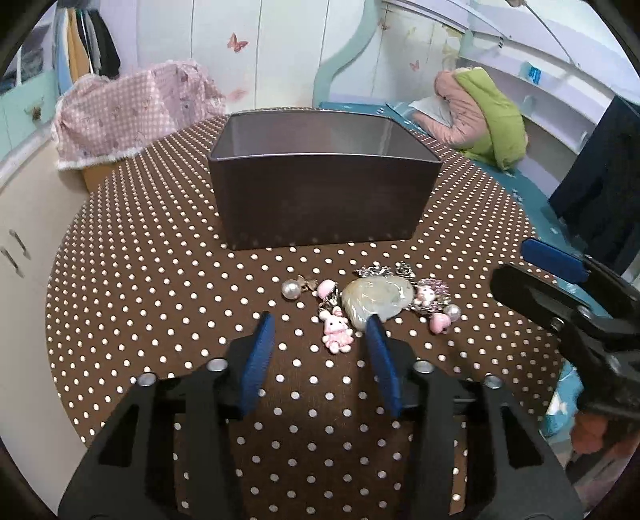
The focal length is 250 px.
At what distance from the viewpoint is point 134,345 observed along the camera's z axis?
4.19 inches

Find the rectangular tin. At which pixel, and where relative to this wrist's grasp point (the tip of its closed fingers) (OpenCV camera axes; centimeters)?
(324,200), offset (0.3, -6.9, 1.5)

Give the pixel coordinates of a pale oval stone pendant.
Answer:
(378, 300)

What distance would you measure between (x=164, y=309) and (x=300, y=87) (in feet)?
5.357

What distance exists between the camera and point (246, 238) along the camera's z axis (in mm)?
157

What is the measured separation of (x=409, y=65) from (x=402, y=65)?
0.063m

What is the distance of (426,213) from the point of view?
213 millimetres

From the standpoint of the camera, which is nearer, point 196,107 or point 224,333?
point 224,333

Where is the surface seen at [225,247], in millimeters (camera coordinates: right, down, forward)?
(-67, -8, 165)

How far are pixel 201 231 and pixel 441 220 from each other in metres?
0.208

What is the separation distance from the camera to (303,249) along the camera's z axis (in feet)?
0.554

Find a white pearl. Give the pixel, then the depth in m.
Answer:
[290, 289], 0.137 m

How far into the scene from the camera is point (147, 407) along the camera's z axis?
0.049 meters

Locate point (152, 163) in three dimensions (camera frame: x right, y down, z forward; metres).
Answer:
(-0.219, -0.124, 0.249)

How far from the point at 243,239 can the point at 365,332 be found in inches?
3.81

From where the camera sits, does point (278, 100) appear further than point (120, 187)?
Yes

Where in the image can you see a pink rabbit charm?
(337, 330)

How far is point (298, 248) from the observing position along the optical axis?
0.555ft

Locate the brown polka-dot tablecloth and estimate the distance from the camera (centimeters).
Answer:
[140,288], 13.3 centimeters

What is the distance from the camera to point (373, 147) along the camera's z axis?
215 mm

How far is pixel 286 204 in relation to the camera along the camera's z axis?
0.467 ft
